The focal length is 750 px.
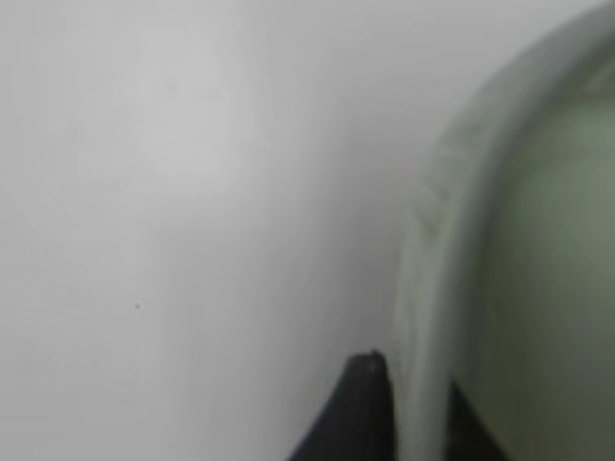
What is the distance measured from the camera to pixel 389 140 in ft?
0.793

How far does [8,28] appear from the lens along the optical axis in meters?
0.236

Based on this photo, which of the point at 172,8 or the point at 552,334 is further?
the point at 172,8

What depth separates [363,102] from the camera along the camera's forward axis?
24.1 cm

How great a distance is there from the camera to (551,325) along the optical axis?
0.555ft

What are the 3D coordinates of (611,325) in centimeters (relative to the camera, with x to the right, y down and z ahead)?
(7.0, 2.2, 17.0)

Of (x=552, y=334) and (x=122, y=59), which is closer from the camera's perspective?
(x=552, y=334)

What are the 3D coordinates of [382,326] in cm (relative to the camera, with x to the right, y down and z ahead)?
(2.5, 3.2, 24.8)

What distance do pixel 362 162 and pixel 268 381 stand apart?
0.078 meters

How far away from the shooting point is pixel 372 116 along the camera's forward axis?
241 mm

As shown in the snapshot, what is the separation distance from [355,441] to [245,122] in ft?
0.537

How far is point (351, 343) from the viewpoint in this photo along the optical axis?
24.9 centimetres

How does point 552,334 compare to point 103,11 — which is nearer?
point 552,334

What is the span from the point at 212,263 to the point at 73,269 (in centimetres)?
4.3

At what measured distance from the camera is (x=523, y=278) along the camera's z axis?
0.553 feet

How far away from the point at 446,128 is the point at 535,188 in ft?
0.244

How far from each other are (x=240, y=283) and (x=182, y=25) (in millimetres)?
83

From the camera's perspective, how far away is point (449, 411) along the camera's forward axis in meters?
0.097

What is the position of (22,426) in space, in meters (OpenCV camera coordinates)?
(-0.088, 0.061, 0.250)

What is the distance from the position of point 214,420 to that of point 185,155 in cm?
8.6

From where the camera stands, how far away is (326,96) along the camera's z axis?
9.49 inches
